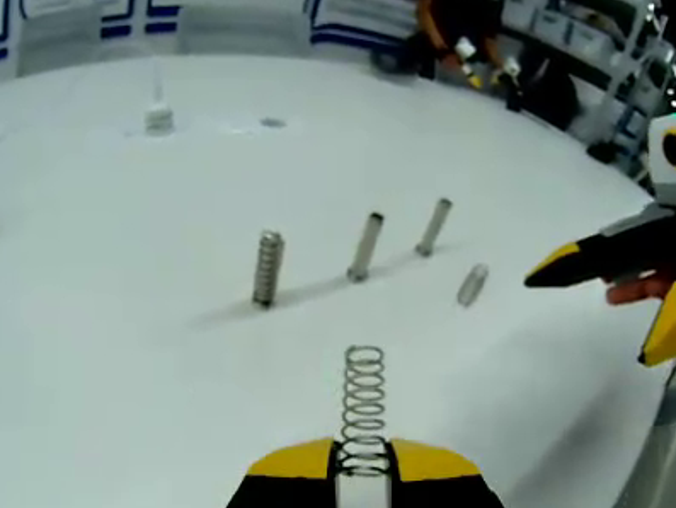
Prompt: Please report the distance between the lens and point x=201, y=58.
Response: 0.824 metres

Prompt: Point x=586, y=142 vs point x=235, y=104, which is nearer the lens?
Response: point x=235, y=104

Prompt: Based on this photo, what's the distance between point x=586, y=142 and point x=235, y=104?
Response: 2.255 metres

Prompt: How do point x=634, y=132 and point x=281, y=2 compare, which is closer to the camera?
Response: point x=281, y=2

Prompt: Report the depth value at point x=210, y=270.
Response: 0.257 metres

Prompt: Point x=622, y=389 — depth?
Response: 0.247 metres

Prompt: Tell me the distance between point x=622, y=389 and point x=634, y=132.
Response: 4.048 metres

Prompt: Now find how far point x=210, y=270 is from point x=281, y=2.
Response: 2.170 metres

